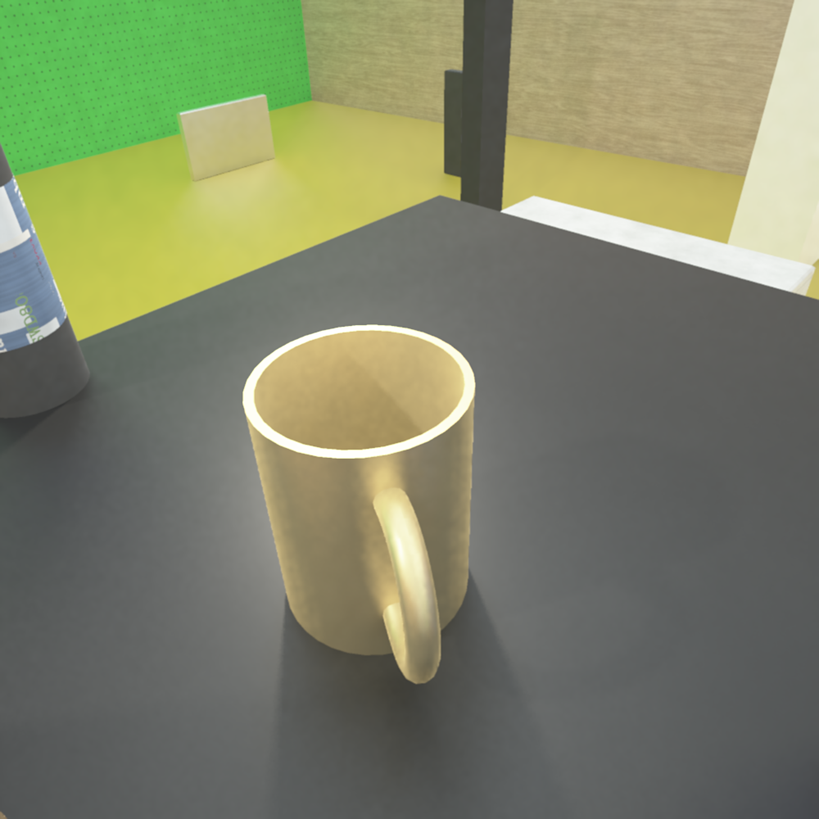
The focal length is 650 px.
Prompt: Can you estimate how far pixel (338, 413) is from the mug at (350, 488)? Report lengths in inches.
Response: 2.8

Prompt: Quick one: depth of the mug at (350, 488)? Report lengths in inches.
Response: 7.2

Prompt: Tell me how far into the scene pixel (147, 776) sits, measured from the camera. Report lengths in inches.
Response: 7.9

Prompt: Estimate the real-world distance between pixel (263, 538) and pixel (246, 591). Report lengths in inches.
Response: 1.1

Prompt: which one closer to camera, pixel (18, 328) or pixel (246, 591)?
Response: pixel (246, 591)

